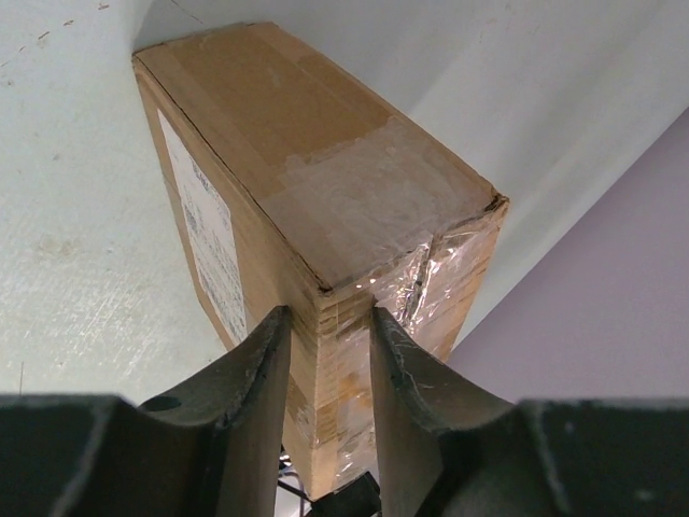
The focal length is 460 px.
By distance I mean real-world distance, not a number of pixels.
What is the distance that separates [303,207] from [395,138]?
4.9cm

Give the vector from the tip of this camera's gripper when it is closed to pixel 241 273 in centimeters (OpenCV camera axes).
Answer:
(-3.7, -1.2, 3.9)

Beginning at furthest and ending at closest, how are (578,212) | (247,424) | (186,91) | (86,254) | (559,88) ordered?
(578,212), (559,88), (86,254), (186,91), (247,424)

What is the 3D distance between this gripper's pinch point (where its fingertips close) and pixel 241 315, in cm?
8.3

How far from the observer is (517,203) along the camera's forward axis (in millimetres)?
577

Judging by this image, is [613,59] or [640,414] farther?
[613,59]

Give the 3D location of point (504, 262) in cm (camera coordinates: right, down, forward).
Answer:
(23.9, 0.6, 69.8)

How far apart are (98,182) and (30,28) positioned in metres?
0.080

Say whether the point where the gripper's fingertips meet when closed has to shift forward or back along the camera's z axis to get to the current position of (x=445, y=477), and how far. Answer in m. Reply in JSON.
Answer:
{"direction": "back", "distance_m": 0.095}

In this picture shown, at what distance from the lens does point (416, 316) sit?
163 mm

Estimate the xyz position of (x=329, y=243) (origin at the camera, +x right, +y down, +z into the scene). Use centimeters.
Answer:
(-0.4, -0.4, 13.5)

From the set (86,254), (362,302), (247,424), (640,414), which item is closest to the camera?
(640,414)

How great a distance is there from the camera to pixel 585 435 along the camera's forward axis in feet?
0.109

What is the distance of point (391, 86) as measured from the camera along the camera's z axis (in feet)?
1.054

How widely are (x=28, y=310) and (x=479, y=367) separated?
2.481 feet

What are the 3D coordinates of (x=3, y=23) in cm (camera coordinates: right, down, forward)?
(-13.3, -9.2, 17.6)

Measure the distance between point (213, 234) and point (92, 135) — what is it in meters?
0.084

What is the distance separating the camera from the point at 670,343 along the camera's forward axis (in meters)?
0.715

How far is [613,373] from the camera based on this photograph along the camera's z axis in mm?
748

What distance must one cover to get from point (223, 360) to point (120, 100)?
0.177m

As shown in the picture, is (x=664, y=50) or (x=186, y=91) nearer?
(x=186, y=91)

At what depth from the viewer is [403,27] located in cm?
29.2

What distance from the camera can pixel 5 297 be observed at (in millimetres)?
254

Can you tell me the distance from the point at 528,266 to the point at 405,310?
688 mm

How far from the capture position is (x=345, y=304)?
0.433ft

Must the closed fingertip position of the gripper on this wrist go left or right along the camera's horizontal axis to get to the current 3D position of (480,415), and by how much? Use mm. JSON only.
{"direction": "right", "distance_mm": 26}

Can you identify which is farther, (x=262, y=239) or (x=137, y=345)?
(x=137, y=345)
